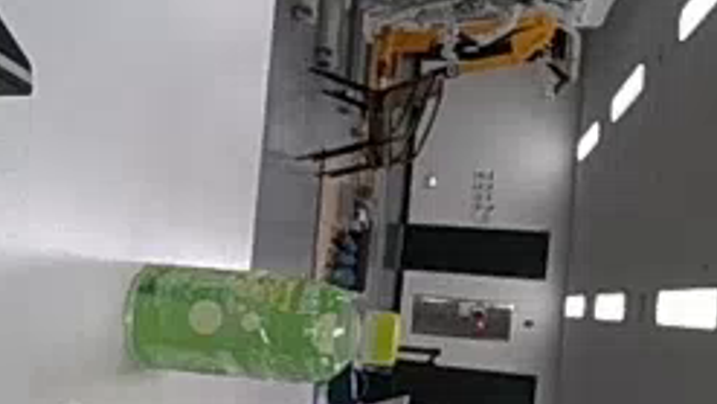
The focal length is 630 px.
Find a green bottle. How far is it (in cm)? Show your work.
Position in the image: (242, 326)
Opposite edges: (123, 311), (357, 334)
Size in pixels = √((357 - 123)² + (334 - 311)²) = 235 px
Physical size ≈ 13.3 cm
Depth = focal length · physical size / size in pixels = 630 · 13.3 / 235 = 35.7 cm
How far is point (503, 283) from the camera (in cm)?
1073.8
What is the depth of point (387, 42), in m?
6.10
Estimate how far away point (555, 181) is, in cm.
1050.8
